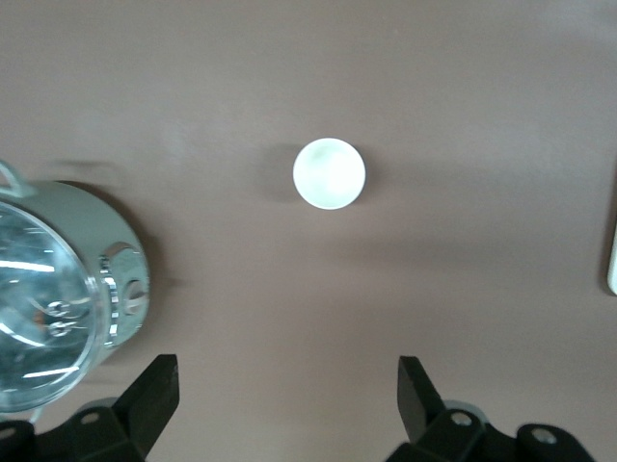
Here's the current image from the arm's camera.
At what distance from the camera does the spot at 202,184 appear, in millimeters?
492 millimetres
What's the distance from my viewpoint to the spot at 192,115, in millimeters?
475 millimetres
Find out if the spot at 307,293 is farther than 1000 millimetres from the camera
No
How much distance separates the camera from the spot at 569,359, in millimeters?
545 millimetres
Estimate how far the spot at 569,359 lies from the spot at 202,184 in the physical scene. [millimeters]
582 millimetres
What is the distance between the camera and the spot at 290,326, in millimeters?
532 millimetres
